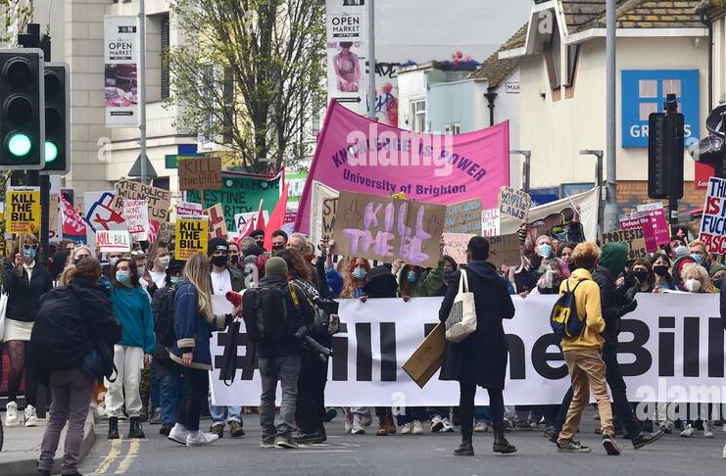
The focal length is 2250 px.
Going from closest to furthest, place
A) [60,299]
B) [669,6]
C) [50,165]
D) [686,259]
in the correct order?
1. [60,299]
2. [50,165]
3. [686,259]
4. [669,6]

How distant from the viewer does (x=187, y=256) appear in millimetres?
28941

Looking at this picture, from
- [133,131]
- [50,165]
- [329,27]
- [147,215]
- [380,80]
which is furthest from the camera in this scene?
[133,131]

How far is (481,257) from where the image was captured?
18.9 m

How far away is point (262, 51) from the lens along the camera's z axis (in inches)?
2118

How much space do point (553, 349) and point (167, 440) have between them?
3848mm

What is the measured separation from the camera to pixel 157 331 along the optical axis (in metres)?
21.6

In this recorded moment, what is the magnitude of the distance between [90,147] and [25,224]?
53.3 m

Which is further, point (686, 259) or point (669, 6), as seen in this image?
point (669, 6)

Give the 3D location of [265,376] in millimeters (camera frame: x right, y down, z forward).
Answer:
(-862, 1220, 19871)

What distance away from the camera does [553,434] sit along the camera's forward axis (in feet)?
68.4

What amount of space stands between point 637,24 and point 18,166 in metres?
31.1

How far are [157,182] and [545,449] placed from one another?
2062 inches

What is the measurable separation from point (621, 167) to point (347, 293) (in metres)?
25.6

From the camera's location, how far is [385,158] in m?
28.8

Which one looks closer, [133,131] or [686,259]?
[686,259]

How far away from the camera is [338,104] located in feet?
92.1

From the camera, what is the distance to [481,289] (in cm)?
1886

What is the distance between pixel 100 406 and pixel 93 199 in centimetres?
1395

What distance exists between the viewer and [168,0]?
68.9 meters

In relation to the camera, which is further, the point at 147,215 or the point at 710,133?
the point at 710,133

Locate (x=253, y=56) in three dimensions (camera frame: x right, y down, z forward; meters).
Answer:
(-2.61, -4.31, 53.45)

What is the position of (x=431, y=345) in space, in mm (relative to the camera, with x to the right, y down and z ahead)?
(596, 932, 19592)
